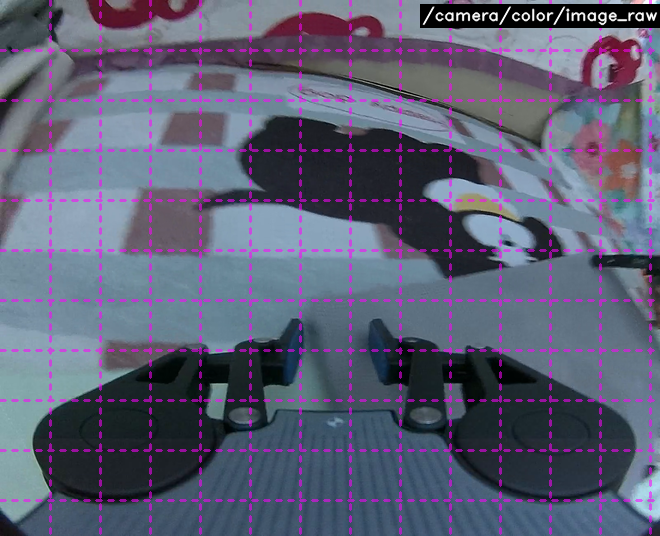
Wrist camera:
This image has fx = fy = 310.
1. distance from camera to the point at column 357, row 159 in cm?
Roughly 33.1 centimetres.
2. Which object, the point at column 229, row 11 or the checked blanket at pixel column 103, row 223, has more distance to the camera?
The point at column 229, row 11.
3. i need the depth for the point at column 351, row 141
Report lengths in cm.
Roughly 35.0 centimetres.
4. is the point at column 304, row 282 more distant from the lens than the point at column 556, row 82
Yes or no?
No.
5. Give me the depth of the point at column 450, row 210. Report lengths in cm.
Roughly 32.7 centimetres.
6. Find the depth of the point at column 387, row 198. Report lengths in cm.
Roughly 30.4 centimetres.
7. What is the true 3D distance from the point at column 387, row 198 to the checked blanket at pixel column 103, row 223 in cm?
Roughly 26.5 centimetres.
